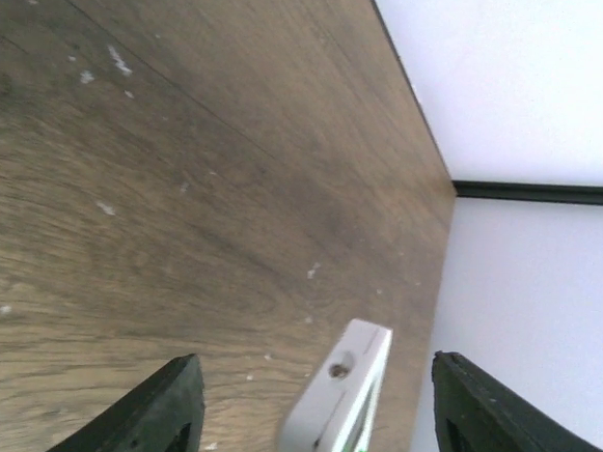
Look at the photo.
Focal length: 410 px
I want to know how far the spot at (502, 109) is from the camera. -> 59.9 cm
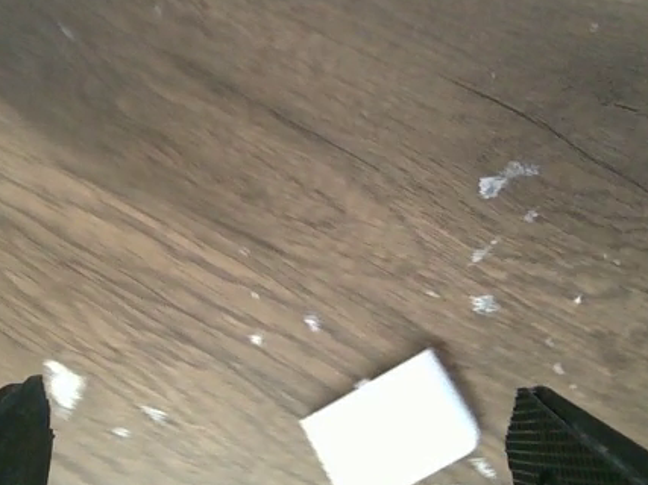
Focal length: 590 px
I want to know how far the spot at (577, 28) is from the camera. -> 22.5 cm
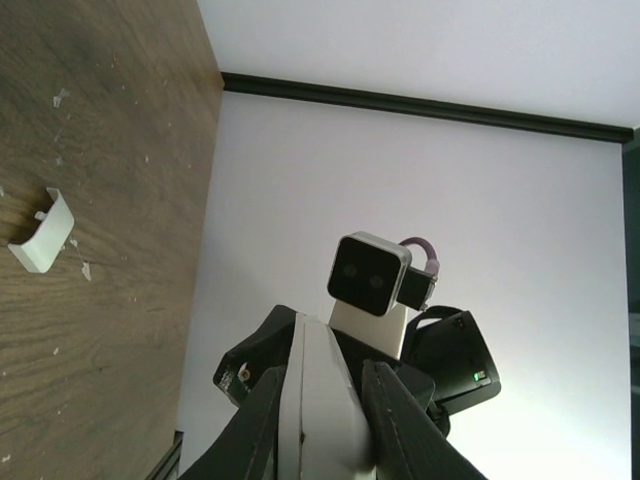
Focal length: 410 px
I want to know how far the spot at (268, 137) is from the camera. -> 86.7 cm
